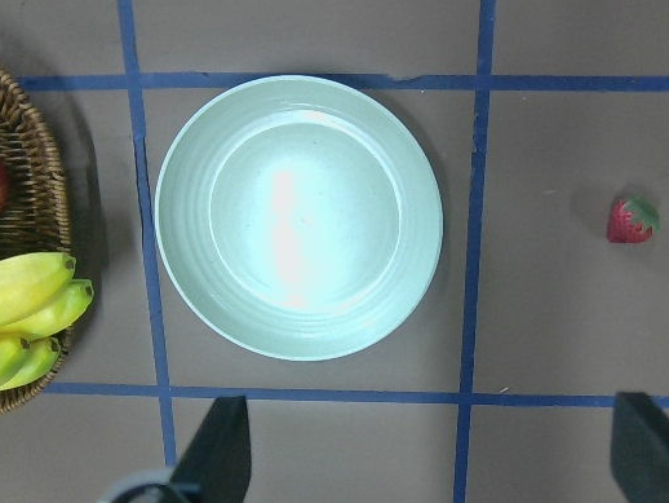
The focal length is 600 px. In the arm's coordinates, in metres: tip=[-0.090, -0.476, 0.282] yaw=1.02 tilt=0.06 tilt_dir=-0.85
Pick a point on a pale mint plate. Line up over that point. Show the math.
Pale mint plate: pixel (300, 206)
Going straight down, the gripper lands at: (418, 214)
Offset right in the image ≈ -0.083 m
Offset up in the image ≈ 0.005 m
Image right, in the arm's axes = (cos(yaw), sin(yaw)) = (cos(1.02), sin(1.02)) = (0.523, 0.852)
Image up, in the arm's axes = (-sin(yaw), cos(yaw)) = (-0.852, 0.523)
Move = offset right × image right + offset up × image up = -0.083 × (0.523, 0.852) + 0.005 × (-0.852, 0.523) = (-0.048, -0.068) m
Target = tip + move = (-0.090, -0.476) + (-0.048, -0.068) = (-0.138, -0.544) m
Length of the move = √((-0.048)² + (-0.068)²) = 0.083 m
Already lined up (within 0.02 m)? 0.083 ≥ 0.02, so no
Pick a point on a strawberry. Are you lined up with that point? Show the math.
Strawberry: pixel (636, 219)
Going straight down, the gripper lands at: (418, 214)
Offset right in the image ≈ 0.143 m
Offset up in the image ≈ -0.002 m
Image right, in the arm's axes = (cos(yaw), sin(yaw)) = (cos(1.02), sin(1.02)) = (0.523, 0.852)
Image up, in the arm's axes = (-sin(yaw), cos(yaw)) = (-0.852, 0.523)
Move = offset right × image right + offset up × image up = 0.143 × (0.523, 0.852) + (-0.002) × (-0.852, 0.523) = (0.076, 0.121) m
Target = tip + move = (-0.090, -0.476) + (0.076, 0.121) = (-0.014, -0.355) m
Length of the move = √(0.076² + 0.121²) = 0.143 m
Lined up (within 0.02 m)? 0.143 ≥ 0.02, so no
